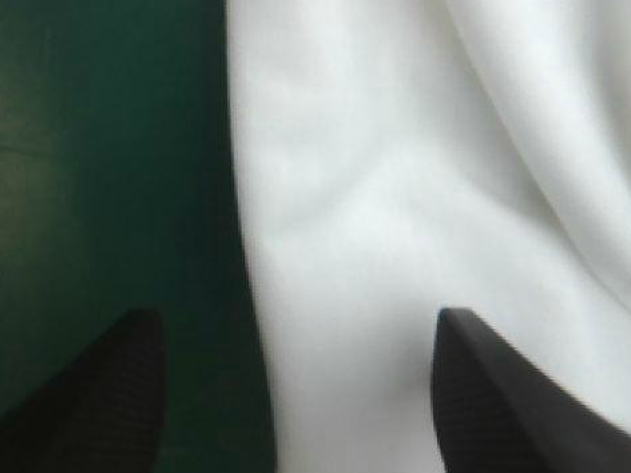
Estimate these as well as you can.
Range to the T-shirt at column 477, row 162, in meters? 0.143 m from the camera.
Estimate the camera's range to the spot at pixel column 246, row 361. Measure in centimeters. It's roughly 15.6 cm from the lens.
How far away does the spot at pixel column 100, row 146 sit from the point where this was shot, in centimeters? I'd estimate 13.5 cm.
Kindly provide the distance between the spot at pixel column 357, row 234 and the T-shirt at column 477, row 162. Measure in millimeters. Close to 30 mm.
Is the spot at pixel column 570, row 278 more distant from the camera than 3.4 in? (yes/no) yes
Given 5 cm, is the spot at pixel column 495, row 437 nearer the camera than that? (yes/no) no
